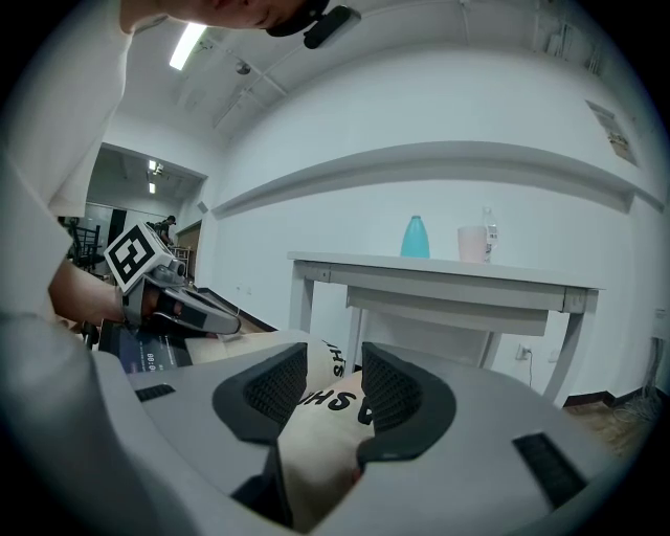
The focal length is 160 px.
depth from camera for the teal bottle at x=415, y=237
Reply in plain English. 16.0 in.
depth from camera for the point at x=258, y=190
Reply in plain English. 62.5 in.
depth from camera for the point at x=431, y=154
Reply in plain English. 30.0 in.
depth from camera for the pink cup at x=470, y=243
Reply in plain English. 12.6 in.
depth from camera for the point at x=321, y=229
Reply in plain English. 47.6 in.
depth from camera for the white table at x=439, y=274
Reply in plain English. 10.9 in.
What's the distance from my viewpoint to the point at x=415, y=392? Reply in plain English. 2.0 in.
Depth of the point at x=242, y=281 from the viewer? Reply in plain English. Maybe 70.2 in.
